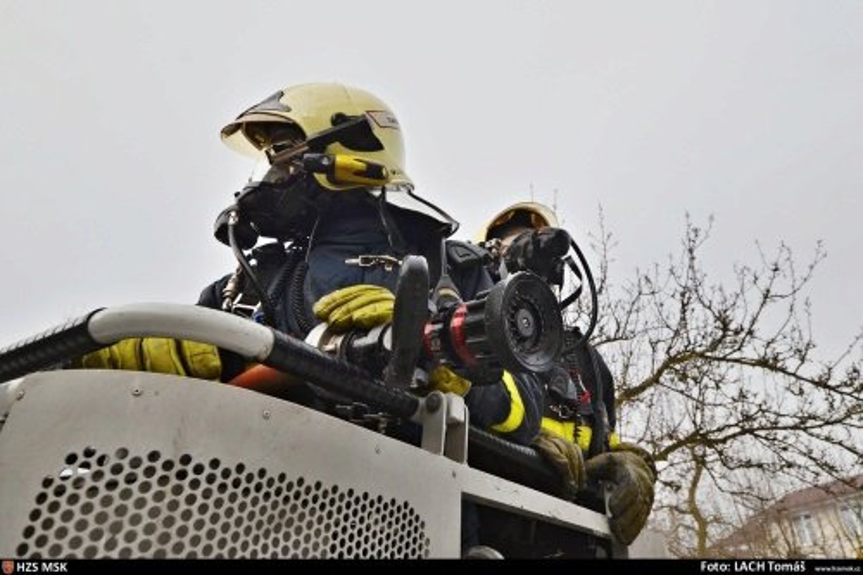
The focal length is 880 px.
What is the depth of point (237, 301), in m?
1.842
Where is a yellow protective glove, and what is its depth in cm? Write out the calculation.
Position in the image: (157, 358)
Endpoints: (83, 356), (220, 360)
Size in the image = sqrt((220 - 83)^2 + (360 - 356)^2) = 137 px
True size ≈ 19.9 cm
Depth = focal length * true size / size in the image = 880 * 19.9 / 137 = 127.8 cm
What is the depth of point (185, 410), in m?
1.022
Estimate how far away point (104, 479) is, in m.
0.981
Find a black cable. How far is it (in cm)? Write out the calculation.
Position in the image: (251, 271)
Endpoints: (228, 216), (273, 327)
Size in the image = sqrt((273 - 228)^2 + (327 - 216)^2) = 120 px
True size ≈ 22.1 cm
Depth = focal length * true size / size in the image = 880 * 22.1 / 120 = 162.1 cm
